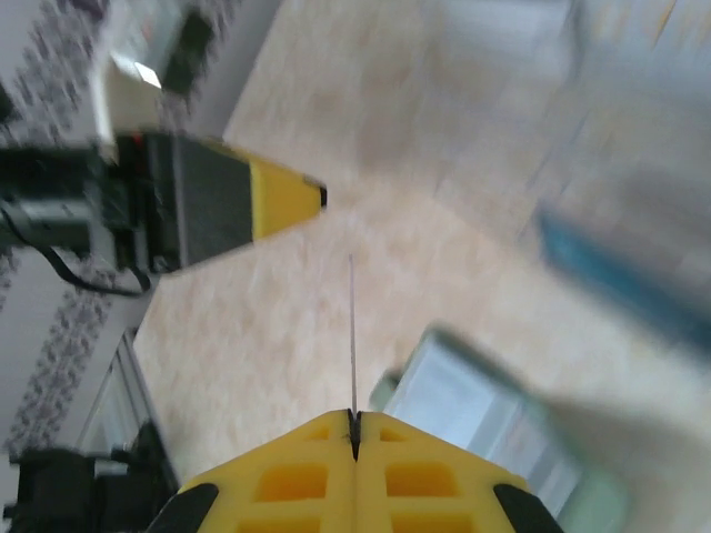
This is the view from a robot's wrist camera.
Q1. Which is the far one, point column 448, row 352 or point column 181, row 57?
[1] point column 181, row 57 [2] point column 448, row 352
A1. 2

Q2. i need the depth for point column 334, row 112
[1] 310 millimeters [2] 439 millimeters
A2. 2

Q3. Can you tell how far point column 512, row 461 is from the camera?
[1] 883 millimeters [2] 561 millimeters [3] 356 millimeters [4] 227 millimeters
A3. 4

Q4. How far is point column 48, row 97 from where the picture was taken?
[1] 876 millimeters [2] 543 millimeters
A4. 2

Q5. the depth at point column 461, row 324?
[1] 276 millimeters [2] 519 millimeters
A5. 1

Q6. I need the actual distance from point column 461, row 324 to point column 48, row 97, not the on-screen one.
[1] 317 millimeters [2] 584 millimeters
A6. 2

